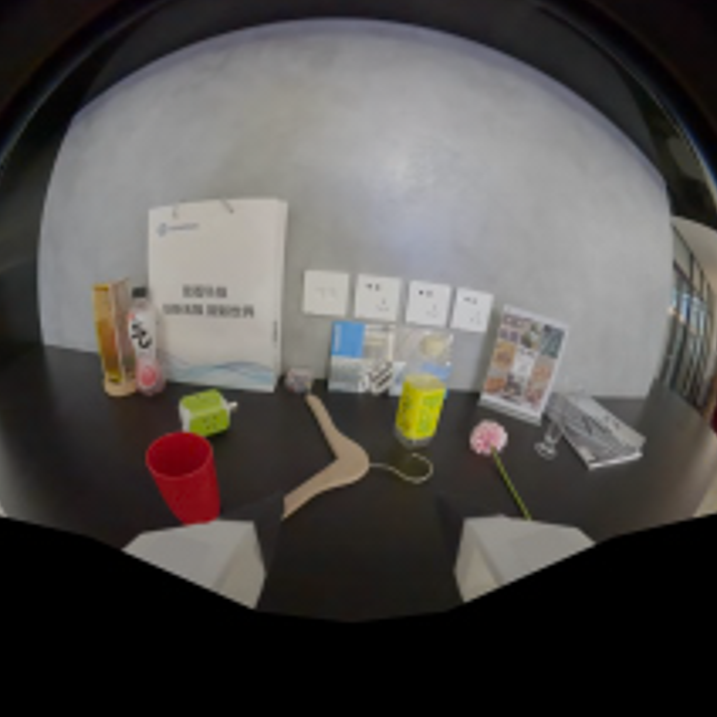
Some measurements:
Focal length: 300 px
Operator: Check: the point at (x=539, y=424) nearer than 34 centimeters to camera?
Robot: no
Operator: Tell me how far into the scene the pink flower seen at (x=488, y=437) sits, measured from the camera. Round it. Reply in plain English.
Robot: Looking through the camera, the pink flower seen at (x=488, y=437) is about 43 centimeters away.
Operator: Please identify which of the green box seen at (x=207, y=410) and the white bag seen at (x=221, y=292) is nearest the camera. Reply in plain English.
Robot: Of the green box seen at (x=207, y=410) and the white bag seen at (x=221, y=292), the lower depth value goes to the green box.
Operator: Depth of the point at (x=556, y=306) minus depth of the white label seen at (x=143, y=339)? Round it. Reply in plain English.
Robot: Seen from the camera, the point at (x=556, y=306) lies further off than the white label seen at (x=143, y=339) by about 17 centimeters.
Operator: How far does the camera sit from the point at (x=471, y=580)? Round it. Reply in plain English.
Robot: The point at (x=471, y=580) appears at a camera distance of 8 centimeters.
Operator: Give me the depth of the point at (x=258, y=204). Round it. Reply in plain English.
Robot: The depth of the point at (x=258, y=204) is 40 centimeters.
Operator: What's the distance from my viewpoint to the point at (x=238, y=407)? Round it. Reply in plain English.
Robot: The camera sees the point at (x=238, y=407) at a depth of 49 centimeters.
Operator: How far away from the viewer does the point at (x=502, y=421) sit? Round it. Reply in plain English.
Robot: Judging by eye, the point at (x=502, y=421) is 54 centimeters from the camera.
